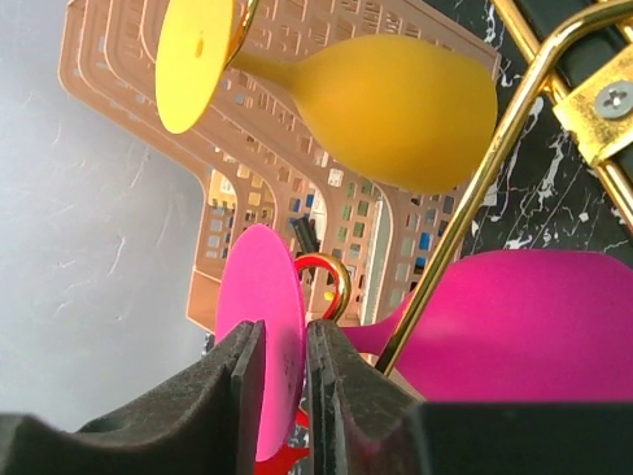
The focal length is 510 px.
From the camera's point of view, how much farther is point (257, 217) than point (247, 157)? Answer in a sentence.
The gap is 110 millimetres.

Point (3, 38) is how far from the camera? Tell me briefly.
Maybe 584 millimetres.

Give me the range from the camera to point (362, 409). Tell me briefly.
Looks like 77 millimetres.

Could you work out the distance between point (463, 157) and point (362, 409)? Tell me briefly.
235 millimetres or so.

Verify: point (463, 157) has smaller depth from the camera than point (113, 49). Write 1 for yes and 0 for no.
1

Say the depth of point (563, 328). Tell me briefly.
Depth: 173 millimetres.

